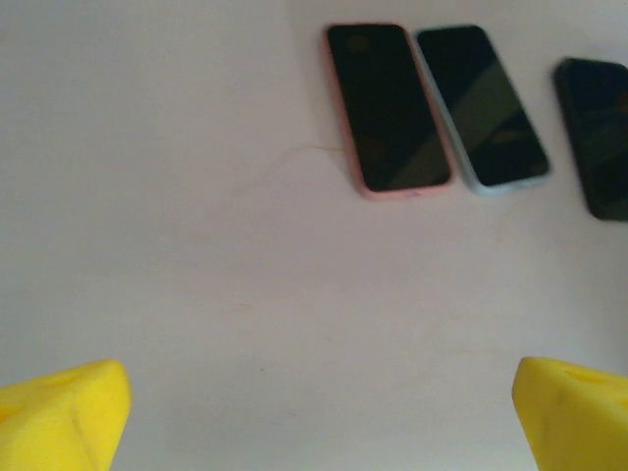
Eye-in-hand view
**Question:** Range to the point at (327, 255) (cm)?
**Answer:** About 24.8cm

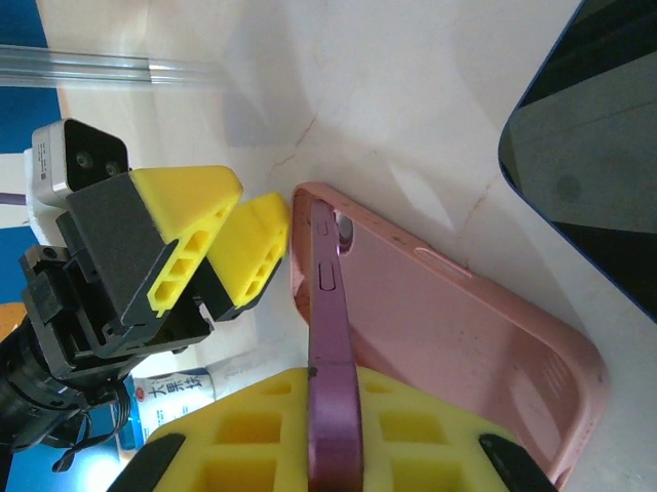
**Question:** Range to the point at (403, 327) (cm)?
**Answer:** About 14.4cm

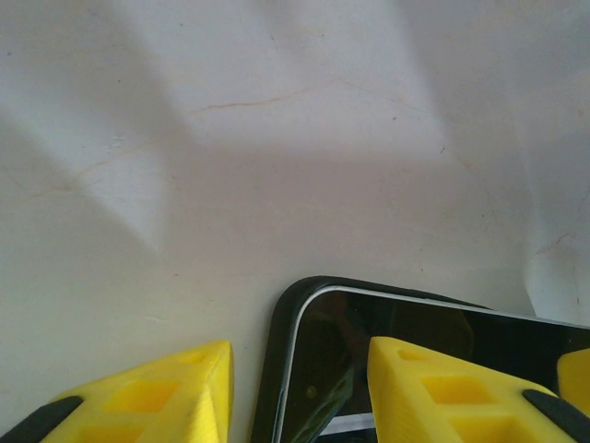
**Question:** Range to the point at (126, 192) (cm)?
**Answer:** About 8.8cm

